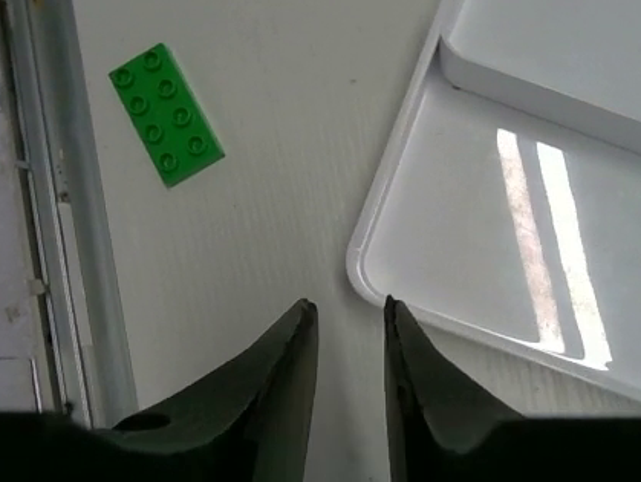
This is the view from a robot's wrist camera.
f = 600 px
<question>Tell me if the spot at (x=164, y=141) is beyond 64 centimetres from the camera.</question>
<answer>No</answer>
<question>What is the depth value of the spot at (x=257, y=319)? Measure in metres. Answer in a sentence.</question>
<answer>The range from the camera to the spot at (x=257, y=319) is 0.290 metres.</answer>
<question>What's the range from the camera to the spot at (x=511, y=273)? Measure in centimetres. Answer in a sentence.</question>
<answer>The z-distance from the camera to the spot at (x=511, y=273) is 26.8 centimetres.</answer>
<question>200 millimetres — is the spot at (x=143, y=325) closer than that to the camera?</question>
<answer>No</answer>
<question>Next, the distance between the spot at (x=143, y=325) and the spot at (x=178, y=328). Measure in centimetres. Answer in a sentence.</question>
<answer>From the spot at (x=143, y=325) to the spot at (x=178, y=328) it is 1.8 centimetres.</answer>
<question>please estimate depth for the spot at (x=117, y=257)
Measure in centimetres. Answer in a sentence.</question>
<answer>The camera is separated from the spot at (x=117, y=257) by 30.7 centimetres.</answer>
